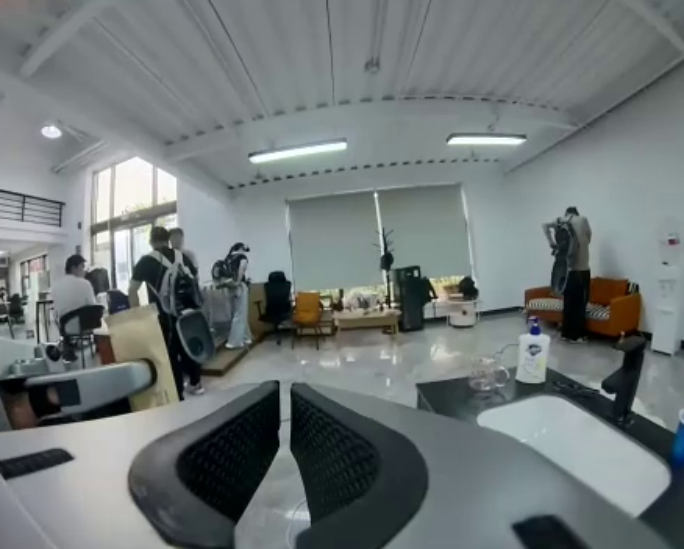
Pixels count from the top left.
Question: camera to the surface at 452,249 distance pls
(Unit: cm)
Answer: Depth: 452.1 cm.

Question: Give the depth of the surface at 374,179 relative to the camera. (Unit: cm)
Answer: Its depth is about 434.0 cm.

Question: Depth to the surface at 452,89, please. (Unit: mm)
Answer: The depth is 2140 mm.

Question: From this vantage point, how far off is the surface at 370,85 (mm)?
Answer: Close to 2011 mm.

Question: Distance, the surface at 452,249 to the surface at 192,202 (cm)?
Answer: approx 534.3 cm

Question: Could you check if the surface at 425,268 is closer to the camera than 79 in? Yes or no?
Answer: no

